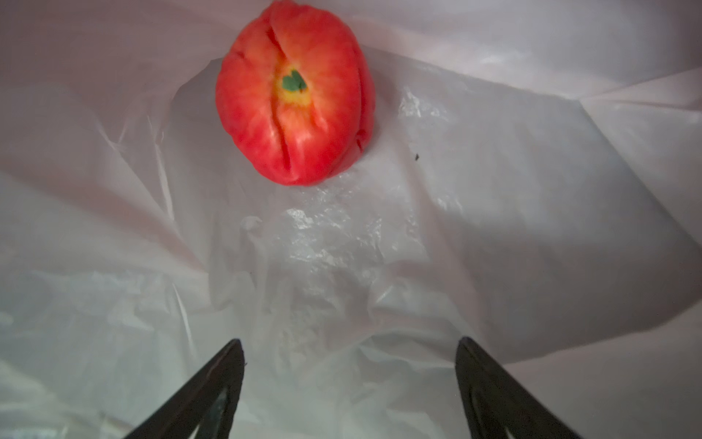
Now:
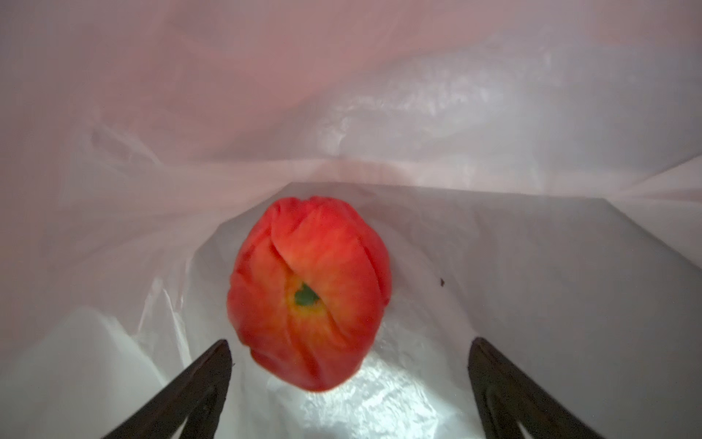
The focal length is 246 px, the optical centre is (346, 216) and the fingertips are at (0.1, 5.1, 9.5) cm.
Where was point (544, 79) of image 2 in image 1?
out of view
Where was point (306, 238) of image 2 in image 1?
[303, 28]
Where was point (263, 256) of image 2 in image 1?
[259, 35]
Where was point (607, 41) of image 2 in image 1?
out of view
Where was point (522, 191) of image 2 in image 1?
[508, 82]
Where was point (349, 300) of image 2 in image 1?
[332, 94]
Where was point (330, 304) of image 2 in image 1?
[314, 90]
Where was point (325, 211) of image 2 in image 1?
[324, 14]
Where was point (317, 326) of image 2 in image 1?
[298, 110]
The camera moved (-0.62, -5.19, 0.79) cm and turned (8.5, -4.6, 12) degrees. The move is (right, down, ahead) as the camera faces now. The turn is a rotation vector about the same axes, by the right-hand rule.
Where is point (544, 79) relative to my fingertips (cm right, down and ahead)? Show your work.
Match in image 1: out of view, so can't triangulate
Depth ≈ 12.4 cm
Right of the camera ≈ 10.0 cm
Down from the camera ≈ -6.4 cm
From the fingertips = (right, down, depth) - fingertips = (10.0, -6.4, 12.4) - (0.1, 5.1, 9.5) = (9.9, -11.5, 2.9) cm
Between the fingers? no
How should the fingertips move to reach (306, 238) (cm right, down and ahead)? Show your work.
Match in image 1: (303, 28)
Lens distortion: small, but non-square pixels can throw off triangulation
Depth ≈ 8.4 cm
Right of the camera = (x - centre x) · depth / focal length = (306 - 346) · 8.4 / 246 = -1.4 cm
Down from the camera = (y - centre y) · depth / focal length = (238 - 216) · 8.4 / 246 = 0.8 cm
From the fingertips = (right, down, depth) - fingertips = (-1.4, 0.8, 8.4) - (0.1, 5.1, 9.5) = (-1.5, -4.3, -1.1) cm
Between the fingers? no
